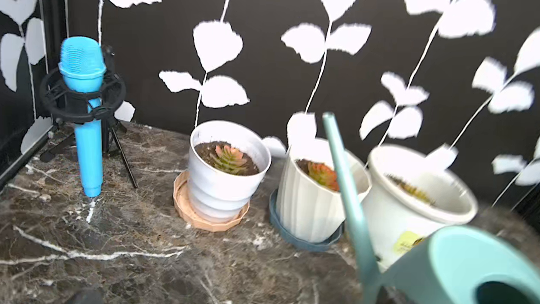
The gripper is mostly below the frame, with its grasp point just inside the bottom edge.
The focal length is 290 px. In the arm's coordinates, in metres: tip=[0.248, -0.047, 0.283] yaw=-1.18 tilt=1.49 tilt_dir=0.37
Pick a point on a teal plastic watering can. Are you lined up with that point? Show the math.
Teal plastic watering can: pixel (462, 274)
Going straight down, the gripper lands: below the picture
Error right in the picture ≈ 0.181 m
Error up in the picture ≈ 0.076 m
Picture right, in the arm's axes = (cos(yaw), sin(yaw)) = (cos(-1.18), sin(-1.18)) = (0.381, -0.925)
Picture up, in the arm's axes = (-sin(yaw), cos(yaw)) = (0.925, 0.381)
Move = error right × picture right + error up × picture up = 0.181 × (0.381, -0.925) + 0.076 × (0.925, 0.381) = (0.139, -0.138) m
Goal = tip + move = (0.248, -0.047) + (0.139, -0.138) = (0.387, -0.185) m
Distance to move = √(0.139² + (-0.138)²) = 0.196 m
Lined up (within 0.02 m)? 0.196 ≥ 0.02, so no
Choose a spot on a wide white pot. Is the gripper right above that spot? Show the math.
Wide white pot: pixel (221, 192)
Going straight down, the gripper lands: below the picture
Error right in the picture ≈ 0.023 m
Error up in the picture ≈ 0.262 m
Picture right, in the arm's axes = (cos(yaw), sin(yaw)) = (cos(-1.18), sin(-1.18)) = (0.381, -0.925)
Picture up, in the arm's axes = (-sin(yaw), cos(yaw)) = (0.925, 0.381)
Move = error right × picture right + error up × picture up = 0.023 × (0.381, -0.925) + 0.262 × (0.925, 0.381) = (0.251, 0.079) m
Goal = tip + move = (0.248, -0.047) + (0.251, 0.079) = (0.499, 0.032) m
Distance to move = √(0.251² + 0.079²) = 0.263 m
Lined up (within 0.02 m)? 0.263 ≥ 0.02, so no
